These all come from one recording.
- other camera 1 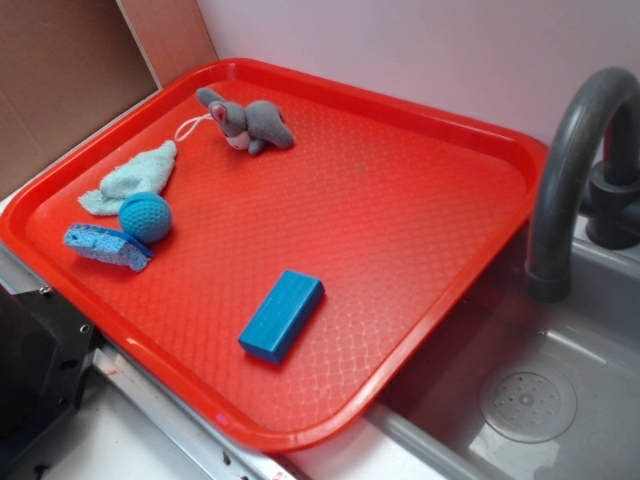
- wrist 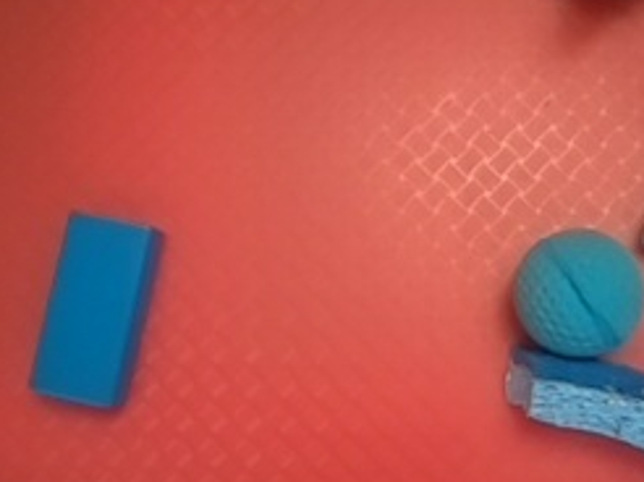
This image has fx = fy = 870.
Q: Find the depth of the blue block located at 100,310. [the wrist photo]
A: 11 inches
